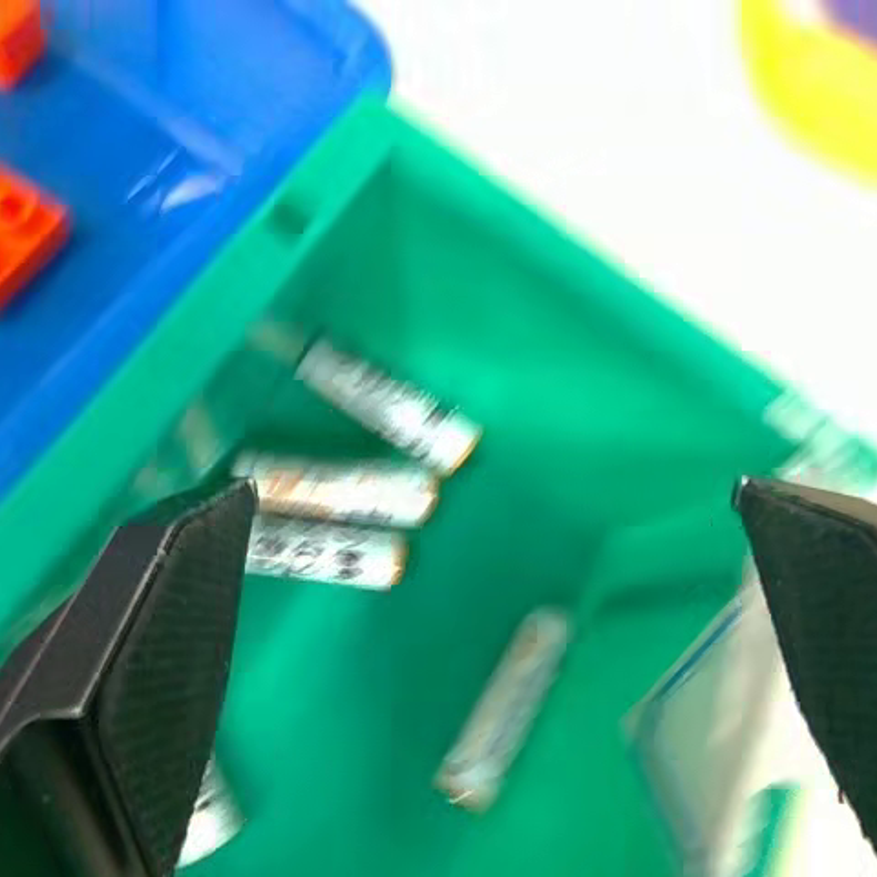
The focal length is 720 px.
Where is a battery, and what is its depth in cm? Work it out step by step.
Pixel: (490, 740)
Endpoints: (458, 803), (555, 608)
Apparent size = sqrt((555 - 458)^2 + (803 - 608)^2) = 218 px
Physical size ≈ 5.5 cm
Depth = focal length * physical size / apparent size = 720 * 5.5 / 218 = 18.2 cm
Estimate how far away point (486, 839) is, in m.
0.171
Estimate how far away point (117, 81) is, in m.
0.200
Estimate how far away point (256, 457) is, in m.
0.183
